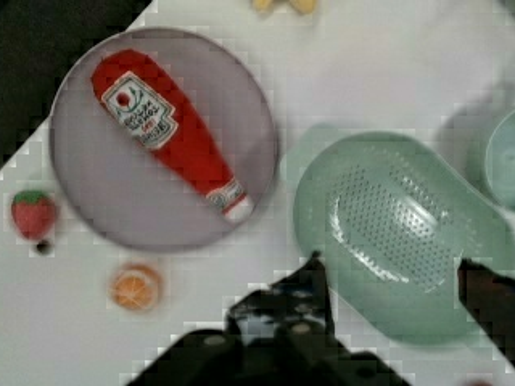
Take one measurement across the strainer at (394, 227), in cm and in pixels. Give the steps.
True size ≈ 17.6 cm
Edge pixels: (336, 291), (449, 167)
Apparent size = √((449 - 336)² + (291 - 167)²) = 168 px
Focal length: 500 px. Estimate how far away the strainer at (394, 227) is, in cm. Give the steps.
Depth = focal length × true size / apparent size = 500 × 17.6 / 168 = 52.4 cm
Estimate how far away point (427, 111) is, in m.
0.585
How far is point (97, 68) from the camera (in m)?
0.524
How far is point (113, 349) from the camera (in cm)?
57.4
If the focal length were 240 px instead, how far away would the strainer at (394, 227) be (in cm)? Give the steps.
Depth = focal length × true size / apparent size = 240 × 17.6 / 168 = 25.1 cm
